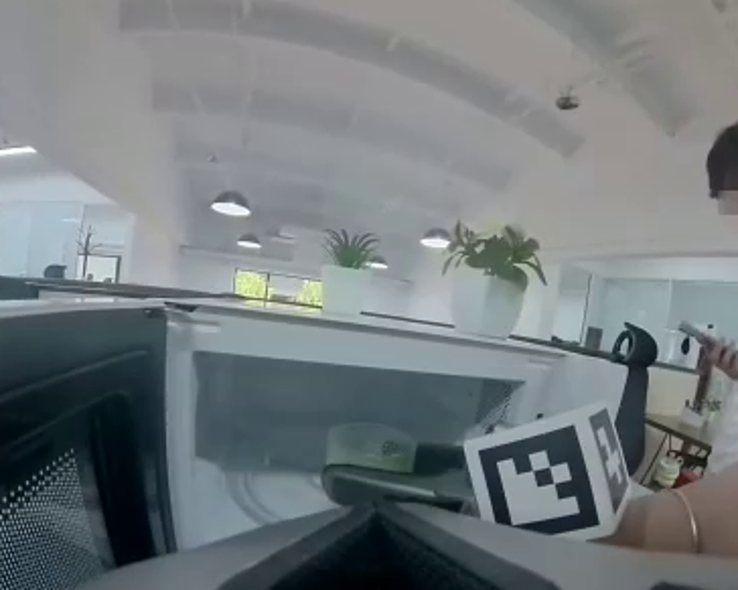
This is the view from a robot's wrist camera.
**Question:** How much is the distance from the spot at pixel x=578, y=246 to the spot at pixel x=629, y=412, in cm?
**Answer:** 359.6 centimeters

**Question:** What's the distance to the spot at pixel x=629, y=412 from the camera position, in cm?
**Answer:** 91.7 centimeters

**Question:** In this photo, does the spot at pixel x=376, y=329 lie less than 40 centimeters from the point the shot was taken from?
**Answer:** yes

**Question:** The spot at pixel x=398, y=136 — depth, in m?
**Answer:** 3.773 meters

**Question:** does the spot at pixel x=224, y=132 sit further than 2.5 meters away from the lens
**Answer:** yes

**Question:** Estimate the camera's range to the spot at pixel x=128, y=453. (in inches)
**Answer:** 4.8 inches

